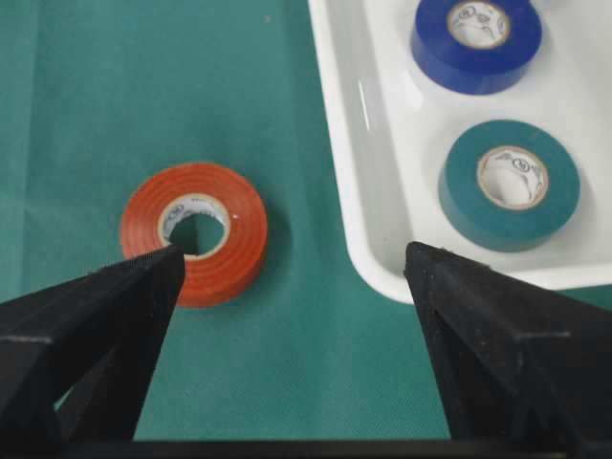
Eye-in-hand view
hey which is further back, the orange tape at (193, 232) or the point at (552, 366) The orange tape at (193, 232) is further away.
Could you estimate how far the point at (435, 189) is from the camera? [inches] That's 13.3 inches.
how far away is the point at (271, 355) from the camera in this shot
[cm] Its depth is about 30.1 centimeters.
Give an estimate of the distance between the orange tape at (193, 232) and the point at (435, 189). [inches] Close to 5.2 inches.
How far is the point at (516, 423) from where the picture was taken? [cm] 9.9 centimeters.
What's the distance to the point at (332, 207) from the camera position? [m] The camera is 0.334 meters from the point at (332, 207).
